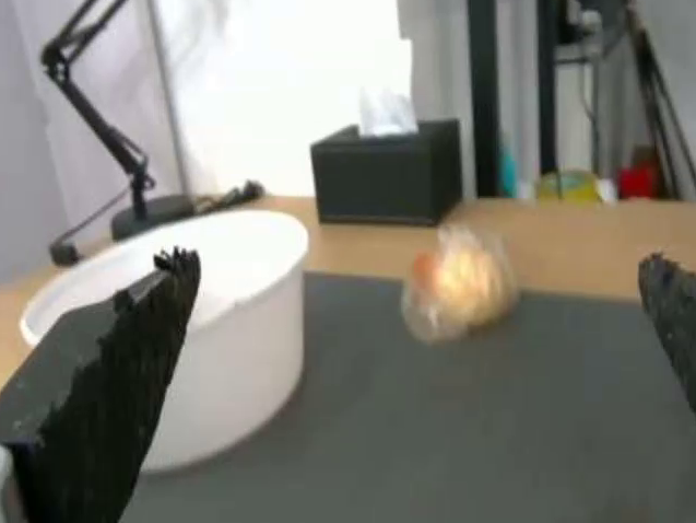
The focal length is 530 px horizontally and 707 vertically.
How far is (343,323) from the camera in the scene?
1.813 feet

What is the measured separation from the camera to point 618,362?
1.352 feet

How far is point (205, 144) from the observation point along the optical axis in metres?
1.116

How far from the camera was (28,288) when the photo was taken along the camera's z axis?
0.816m

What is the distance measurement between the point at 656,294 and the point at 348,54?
819 mm

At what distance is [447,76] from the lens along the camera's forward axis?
0.991 m

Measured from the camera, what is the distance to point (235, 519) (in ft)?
1.168

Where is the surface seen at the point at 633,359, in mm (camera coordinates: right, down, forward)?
(230, 59, 414)

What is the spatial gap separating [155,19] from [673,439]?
1.065 m

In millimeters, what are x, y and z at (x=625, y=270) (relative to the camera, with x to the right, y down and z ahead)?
(292, 7, 540)

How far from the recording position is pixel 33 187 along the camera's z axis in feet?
4.125

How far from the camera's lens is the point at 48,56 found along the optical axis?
3.142ft

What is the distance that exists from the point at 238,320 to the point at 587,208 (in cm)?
52.9

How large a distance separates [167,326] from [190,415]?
0.978ft

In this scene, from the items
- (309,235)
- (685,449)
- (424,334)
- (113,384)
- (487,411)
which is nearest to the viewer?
(113,384)

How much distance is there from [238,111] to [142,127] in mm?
228

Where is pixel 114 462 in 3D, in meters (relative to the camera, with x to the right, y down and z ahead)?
(-0.039, 0.025, 0.090)

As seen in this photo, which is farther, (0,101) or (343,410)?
(0,101)

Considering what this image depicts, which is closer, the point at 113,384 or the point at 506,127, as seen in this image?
the point at 113,384

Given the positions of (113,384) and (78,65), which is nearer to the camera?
(113,384)

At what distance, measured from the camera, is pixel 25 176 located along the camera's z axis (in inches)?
48.90

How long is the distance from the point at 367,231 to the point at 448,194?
0.416 feet

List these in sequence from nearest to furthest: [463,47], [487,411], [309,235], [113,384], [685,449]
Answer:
[113,384], [685,449], [487,411], [309,235], [463,47]
